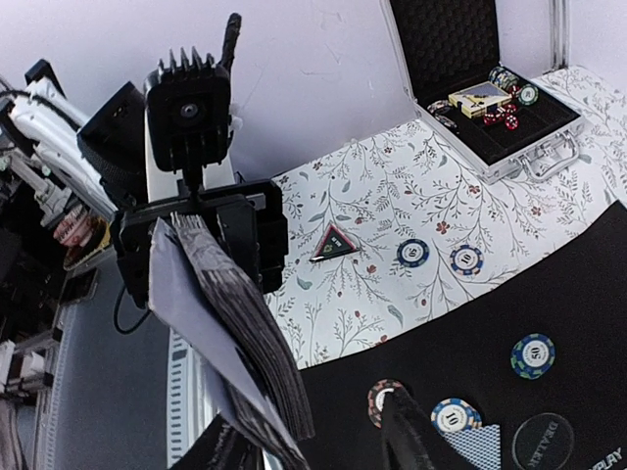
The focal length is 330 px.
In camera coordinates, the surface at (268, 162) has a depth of 64 centimetres.
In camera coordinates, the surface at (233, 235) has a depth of 15 centimetres.
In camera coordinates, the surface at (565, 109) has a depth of 39 centimetres.
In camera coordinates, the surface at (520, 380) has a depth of 26 centimetres.
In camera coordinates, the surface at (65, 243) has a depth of 68 centimetres.
